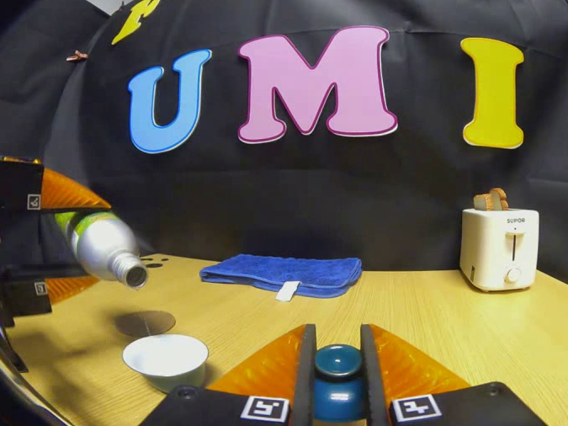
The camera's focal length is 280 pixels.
Can you tell how far the spot at pixel (299,377) is from the camera (inches)? Just the number.
Answer:
3.4
For this image, determine the depth of the black cloth wall located at (318,196). I need it in inches. Just the number.
Answer:
24.5
Does the wooden table located at (469,330) or the spot at pixel (188,108) sit farther from the camera?
Answer:
spot at pixel (188,108)
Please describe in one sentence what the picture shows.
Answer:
The picture shows a gripper with orange fingers holding a blue object in the foreground, another gripper at the left holding a tilted bottle near a white bowl, and a folded blue cloth and a white toaster on a table before a black backdrop decorated with colourful letters.
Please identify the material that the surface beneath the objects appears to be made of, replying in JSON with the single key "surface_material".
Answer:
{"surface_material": "wood"}
Let me know the depth of the spot at pixel (525,268). I need it in inches. Just the number.
Answer:
11.9
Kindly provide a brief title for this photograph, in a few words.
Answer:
Robotic Grippers at a Tabletop
